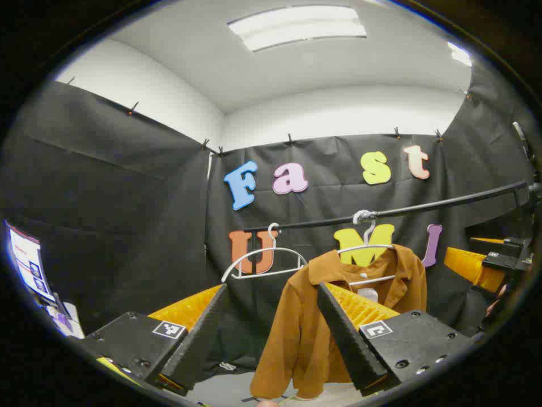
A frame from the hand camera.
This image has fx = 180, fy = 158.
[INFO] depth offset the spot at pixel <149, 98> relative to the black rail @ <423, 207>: 955mm
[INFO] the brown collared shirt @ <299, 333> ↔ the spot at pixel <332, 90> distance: 2621mm
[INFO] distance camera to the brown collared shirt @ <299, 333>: 313mm
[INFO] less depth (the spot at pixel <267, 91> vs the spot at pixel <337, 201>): the spot at pixel <337, 201>
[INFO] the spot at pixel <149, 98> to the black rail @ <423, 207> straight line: 2195mm
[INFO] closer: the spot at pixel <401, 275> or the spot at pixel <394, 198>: the spot at pixel <401, 275>
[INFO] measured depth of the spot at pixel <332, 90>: 1815mm
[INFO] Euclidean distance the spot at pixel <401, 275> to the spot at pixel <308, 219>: 681mm
